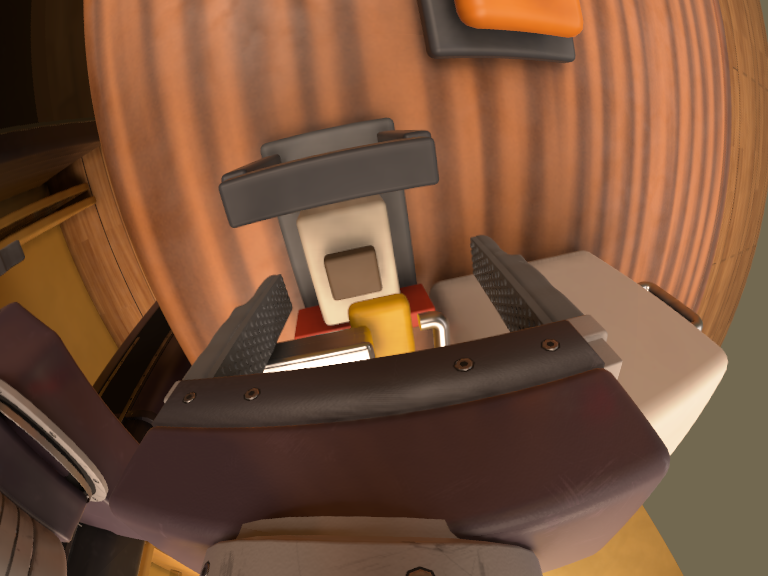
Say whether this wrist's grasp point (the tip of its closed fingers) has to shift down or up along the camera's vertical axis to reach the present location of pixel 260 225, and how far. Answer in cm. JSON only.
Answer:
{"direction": "up", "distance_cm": 5.2}

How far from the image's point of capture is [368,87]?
248mm

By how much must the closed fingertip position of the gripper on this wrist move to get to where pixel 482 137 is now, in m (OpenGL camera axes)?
(0.100, 0.139, -0.097)

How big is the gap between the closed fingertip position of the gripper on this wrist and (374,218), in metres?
0.071

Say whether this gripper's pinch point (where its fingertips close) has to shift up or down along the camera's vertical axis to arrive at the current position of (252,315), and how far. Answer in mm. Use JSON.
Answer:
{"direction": "down", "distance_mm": 21}

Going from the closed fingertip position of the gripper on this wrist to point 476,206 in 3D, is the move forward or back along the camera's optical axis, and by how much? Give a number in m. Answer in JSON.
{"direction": "forward", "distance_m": 0.130}

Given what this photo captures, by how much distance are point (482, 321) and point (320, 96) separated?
24.1 cm

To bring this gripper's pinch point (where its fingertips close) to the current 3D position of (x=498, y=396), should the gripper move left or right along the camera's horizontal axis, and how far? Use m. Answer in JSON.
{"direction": "right", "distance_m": 0.026}

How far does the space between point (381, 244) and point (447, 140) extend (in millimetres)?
126

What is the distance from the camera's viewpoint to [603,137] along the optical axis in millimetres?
293

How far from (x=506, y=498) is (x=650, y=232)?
20.37 inches

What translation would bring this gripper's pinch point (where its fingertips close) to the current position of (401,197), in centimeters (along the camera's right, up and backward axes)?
(2.0, 7.4, -10.1)

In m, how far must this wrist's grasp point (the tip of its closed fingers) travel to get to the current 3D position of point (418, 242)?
0.150

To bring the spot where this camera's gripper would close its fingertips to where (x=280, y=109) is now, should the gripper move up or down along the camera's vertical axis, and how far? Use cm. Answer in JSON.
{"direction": "up", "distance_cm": 14.9}

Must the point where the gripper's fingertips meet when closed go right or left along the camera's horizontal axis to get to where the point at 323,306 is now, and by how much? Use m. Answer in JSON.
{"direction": "left", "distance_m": 0.047}

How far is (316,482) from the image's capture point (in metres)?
0.046

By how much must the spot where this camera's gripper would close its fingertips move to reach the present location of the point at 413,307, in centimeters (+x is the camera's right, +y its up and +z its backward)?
(3.1, -2.6, -10.6)

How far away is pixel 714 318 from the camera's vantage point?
2.075 meters

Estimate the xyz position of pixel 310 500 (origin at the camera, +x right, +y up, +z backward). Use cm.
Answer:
(-1.2, -3.4, -4.3)

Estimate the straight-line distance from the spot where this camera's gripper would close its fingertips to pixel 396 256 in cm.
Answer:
13.0
